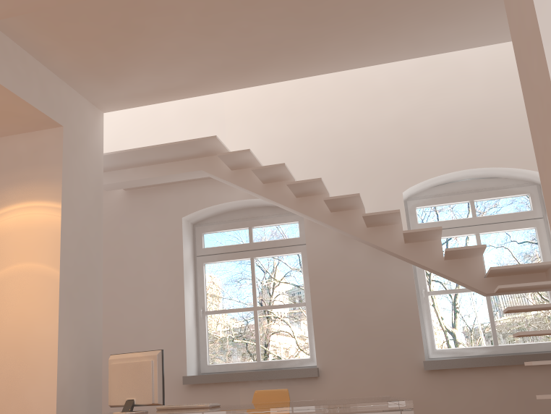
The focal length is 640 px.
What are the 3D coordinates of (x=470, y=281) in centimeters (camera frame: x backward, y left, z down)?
(-537, -159, 60)

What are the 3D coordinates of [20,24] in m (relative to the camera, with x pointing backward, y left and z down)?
(-4.35, 1.78, -1.28)

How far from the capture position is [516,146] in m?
6.21

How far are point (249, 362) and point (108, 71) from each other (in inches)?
129

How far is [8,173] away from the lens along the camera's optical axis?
16.9 ft

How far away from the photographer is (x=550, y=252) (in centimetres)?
626

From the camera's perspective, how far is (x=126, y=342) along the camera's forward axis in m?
6.60

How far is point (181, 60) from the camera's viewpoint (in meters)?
5.05

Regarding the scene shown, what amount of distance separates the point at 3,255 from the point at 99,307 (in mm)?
903

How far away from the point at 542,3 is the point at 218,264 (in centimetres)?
683

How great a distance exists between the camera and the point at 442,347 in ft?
26.0

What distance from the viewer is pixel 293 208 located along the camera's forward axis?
5846 mm

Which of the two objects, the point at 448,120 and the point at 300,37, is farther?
the point at 448,120

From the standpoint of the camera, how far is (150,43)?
15.6 feet

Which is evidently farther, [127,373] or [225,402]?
[225,402]

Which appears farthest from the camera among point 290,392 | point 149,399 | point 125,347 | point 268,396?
point 125,347

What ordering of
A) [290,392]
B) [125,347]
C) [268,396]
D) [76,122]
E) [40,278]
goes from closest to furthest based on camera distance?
[40,278], [76,122], [268,396], [290,392], [125,347]

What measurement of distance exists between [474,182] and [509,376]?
6.25ft

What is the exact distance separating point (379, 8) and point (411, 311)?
9.38ft

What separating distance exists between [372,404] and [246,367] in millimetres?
2733

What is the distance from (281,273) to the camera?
8.58 metres

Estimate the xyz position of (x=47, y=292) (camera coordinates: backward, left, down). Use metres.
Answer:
(-4.81, 1.73, 0.65)

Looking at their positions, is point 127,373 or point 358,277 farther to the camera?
point 358,277
